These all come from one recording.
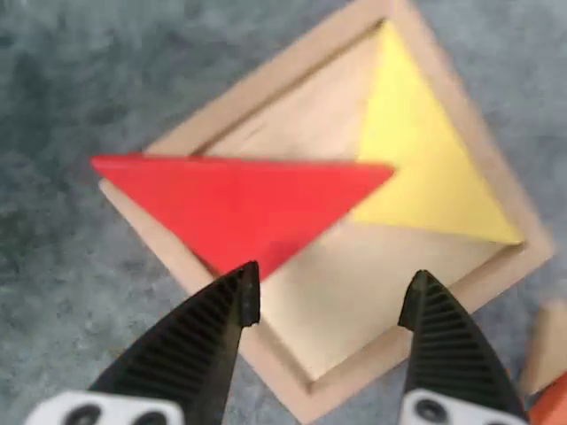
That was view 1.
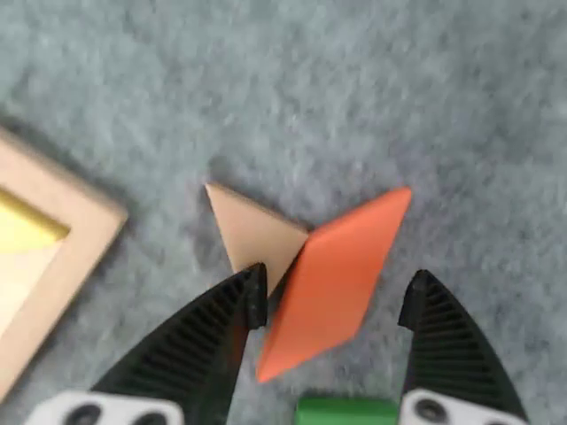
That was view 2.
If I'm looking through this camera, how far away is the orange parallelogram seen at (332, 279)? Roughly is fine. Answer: 12 cm
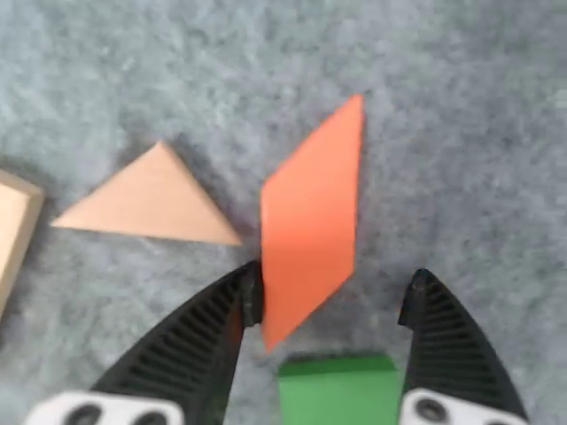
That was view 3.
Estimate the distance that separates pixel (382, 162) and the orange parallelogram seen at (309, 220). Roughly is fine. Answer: 3 cm
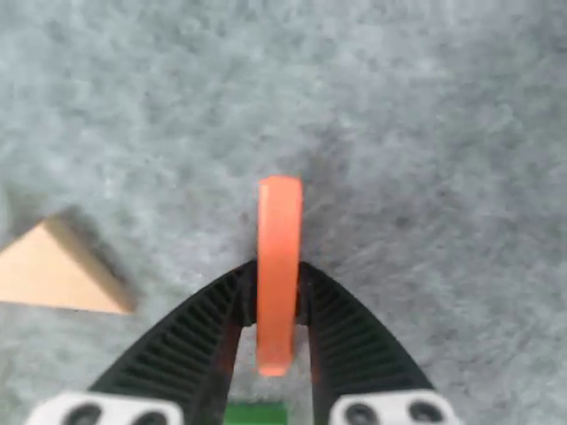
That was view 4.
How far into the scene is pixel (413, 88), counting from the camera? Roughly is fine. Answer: 10 cm
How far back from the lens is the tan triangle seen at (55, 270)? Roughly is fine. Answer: 11 cm
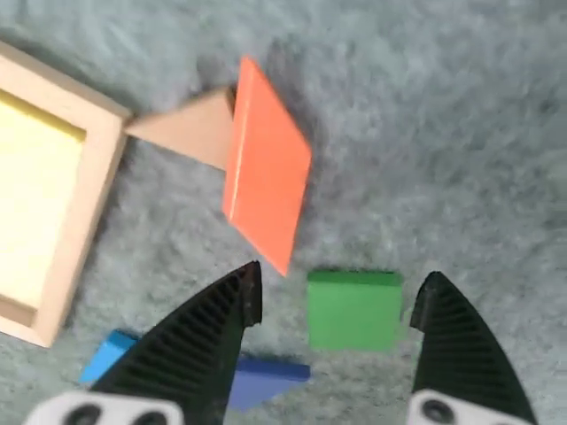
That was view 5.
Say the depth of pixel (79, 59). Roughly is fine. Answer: 13 cm
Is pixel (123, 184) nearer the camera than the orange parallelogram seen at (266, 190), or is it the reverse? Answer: the orange parallelogram seen at (266, 190)
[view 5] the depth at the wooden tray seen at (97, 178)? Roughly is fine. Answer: 14 cm
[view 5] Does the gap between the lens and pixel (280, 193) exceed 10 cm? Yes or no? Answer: yes
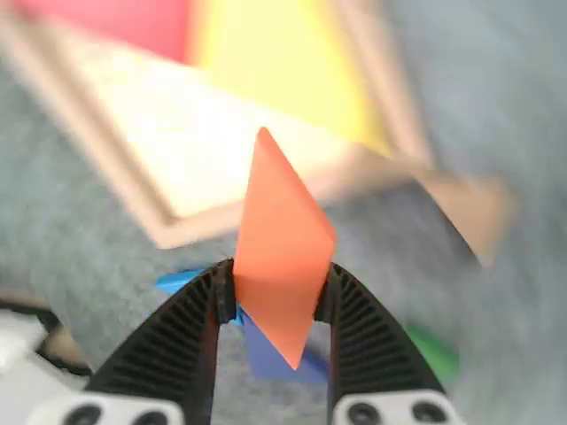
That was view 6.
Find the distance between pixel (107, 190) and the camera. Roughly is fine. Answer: 18 cm
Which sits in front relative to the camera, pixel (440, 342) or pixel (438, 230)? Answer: pixel (438, 230)
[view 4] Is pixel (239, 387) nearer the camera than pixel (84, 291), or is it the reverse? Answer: pixel (84, 291)
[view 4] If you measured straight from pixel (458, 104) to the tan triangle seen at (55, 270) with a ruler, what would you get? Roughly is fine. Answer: 12 cm
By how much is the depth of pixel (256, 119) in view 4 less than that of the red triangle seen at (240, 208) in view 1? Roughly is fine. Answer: 4 cm
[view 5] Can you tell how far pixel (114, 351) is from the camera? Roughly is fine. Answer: 18 cm
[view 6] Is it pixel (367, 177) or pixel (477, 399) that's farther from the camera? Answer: pixel (477, 399)
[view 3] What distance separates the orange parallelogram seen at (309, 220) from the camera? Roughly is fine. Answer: 11 cm
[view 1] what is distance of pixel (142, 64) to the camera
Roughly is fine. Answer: 14 cm
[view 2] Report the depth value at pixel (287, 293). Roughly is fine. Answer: 12 cm
